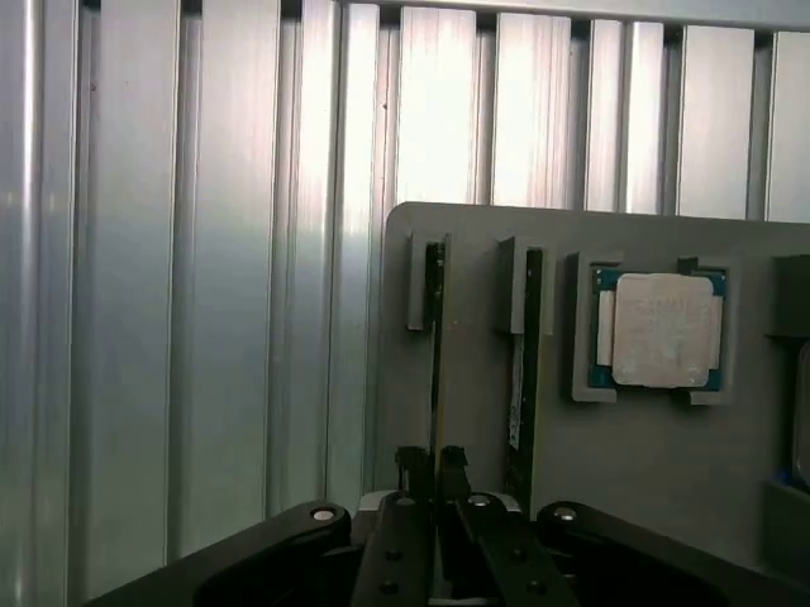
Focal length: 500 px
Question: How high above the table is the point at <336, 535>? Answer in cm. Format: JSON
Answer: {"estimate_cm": 10.5}

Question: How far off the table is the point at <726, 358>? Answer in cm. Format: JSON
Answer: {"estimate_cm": 1.7}

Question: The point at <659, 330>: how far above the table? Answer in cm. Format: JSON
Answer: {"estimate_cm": 2.0}

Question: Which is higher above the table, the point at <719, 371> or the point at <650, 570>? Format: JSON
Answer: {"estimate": "point at <650, 570>"}

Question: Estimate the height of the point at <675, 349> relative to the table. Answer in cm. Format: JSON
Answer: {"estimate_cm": 1.9}

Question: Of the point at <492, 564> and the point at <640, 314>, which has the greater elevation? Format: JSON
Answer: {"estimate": "point at <492, 564>"}

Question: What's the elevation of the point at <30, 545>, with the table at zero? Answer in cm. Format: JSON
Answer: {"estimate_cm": 0.0}

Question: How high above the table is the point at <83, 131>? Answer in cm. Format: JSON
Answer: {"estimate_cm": 0.0}

